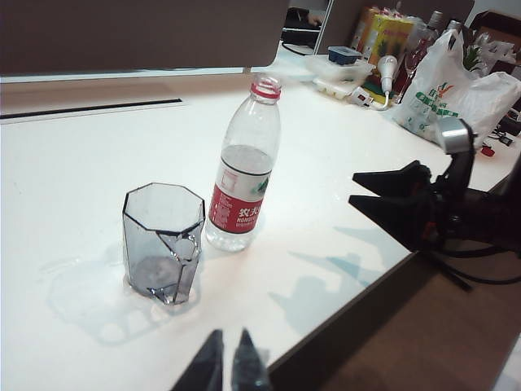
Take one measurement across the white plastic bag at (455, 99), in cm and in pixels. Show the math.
Real span: about 25.3 cm
Edges: (417, 70), (492, 128)
Span in pixels = sqrt((492 - 417)^2 + (128 - 70)^2) = 95 px
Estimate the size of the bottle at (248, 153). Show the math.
Real span: about 22.4 cm
Edges: (221, 249), (270, 76)
Span in pixels = sqrt((270 - 221)^2 + (249 - 76)^2) = 180 px
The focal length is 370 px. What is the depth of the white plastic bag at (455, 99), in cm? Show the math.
Distance = focal length * real span / span in pixels = 370 * 25.3 / 95 = 98.5 cm
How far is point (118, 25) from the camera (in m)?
0.78
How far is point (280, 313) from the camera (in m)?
0.42
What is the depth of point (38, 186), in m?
0.49
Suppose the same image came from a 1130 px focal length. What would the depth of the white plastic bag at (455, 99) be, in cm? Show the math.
Distance = focal length * real span / span in pixels = 1130 * 25.3 / 95 = 300.9 cm
